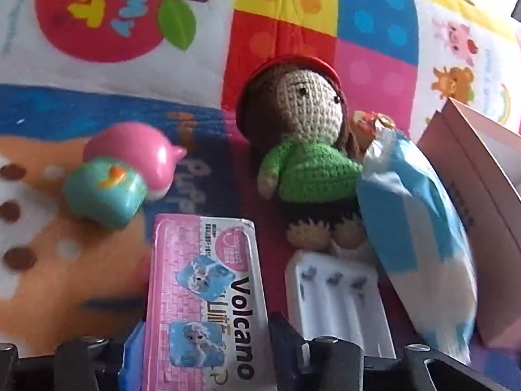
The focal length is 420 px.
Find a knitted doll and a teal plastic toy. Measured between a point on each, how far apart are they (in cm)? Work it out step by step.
Knitted doll: pixel (291, 113), depth ~ 24.0 cm
Teal plastic toy: pixel (104, 191), depth ~ 18.9 cm
Gap in the image plane ~ 10.9 cm
Depth gap = 24.0 - 18.9 = 5.1 cm
Straight-line distance = sqrt(gap in the image plane**2 + depth gap**2) = sqrt(10.9**2 + 5.1**2) = 12.0 cm
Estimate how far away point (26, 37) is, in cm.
28.8
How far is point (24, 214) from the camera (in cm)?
20.0
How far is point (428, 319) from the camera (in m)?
0.18
